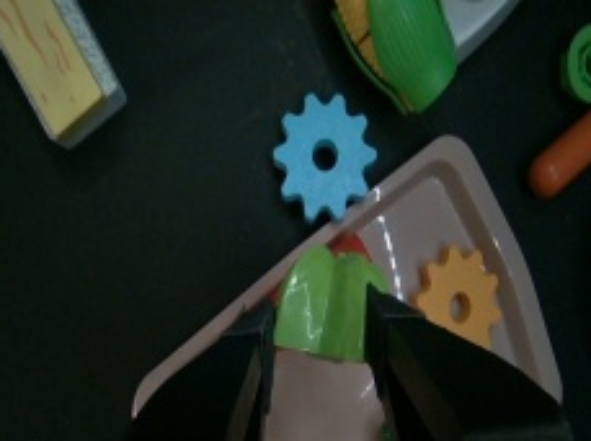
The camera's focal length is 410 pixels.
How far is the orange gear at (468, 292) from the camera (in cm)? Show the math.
True size ≈ 4.4 cm
Opposite edges: (419, 268), (498, 307)
Apparent size = √((498 − 419)² + (307 − 268)²) = 88 px
Depth = focal length × true size ÷ apparent size = 410 × 4.4 ÷ 88 = 20.5 cm
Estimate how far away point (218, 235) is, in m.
0.200
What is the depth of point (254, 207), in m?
0.202
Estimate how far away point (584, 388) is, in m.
0.229
